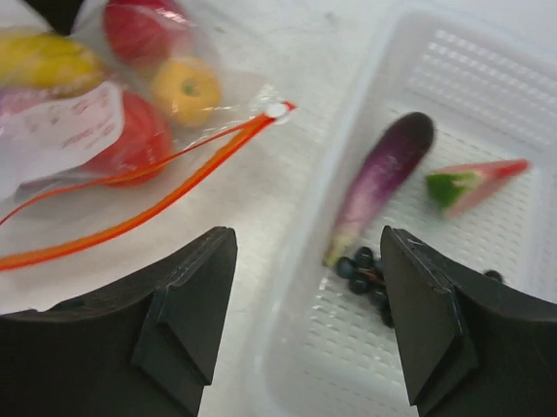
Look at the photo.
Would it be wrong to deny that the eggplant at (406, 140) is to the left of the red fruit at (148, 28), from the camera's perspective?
no
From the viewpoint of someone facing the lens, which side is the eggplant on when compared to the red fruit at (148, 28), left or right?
left
